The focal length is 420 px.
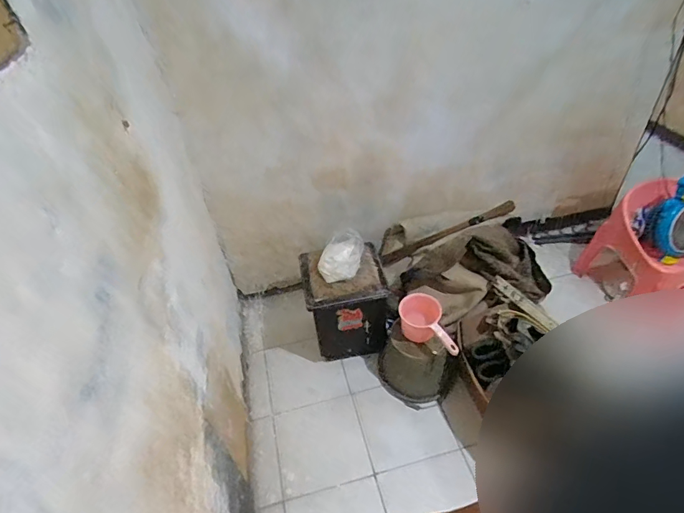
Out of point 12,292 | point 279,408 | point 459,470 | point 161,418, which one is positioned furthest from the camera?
point 279,408

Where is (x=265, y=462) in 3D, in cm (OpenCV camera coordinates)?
(-24.5, 66.2, 134.7)

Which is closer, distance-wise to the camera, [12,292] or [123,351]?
[12,292]

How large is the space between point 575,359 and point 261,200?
116.4 cm

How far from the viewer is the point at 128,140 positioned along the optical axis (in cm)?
83.6

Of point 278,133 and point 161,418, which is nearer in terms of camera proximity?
point 161,418

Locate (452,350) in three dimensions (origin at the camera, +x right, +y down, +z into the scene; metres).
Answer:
(0.332, 0.281, 1.258)

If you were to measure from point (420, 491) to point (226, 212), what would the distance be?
1.163 meters

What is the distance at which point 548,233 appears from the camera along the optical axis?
206.0cm

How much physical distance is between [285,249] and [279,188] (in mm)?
284

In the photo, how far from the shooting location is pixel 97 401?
52.3 cm

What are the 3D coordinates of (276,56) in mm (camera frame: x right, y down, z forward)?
(-197, -606, 1268)

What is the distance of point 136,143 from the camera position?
0.887 m

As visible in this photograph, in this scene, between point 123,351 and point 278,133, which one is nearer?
point 123,351

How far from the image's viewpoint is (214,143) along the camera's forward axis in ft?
4.588

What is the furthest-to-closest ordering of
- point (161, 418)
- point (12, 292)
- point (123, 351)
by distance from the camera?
point (161, 418) → point (123, 351) → point (12, 292)

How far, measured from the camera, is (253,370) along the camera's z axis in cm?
158.0

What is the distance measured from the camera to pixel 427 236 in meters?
1.699

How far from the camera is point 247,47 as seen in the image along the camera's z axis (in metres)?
1.284

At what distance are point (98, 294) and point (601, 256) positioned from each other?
1746 mm

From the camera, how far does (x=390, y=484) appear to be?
1314 mm

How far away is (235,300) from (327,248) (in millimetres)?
550

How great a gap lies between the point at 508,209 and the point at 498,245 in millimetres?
212
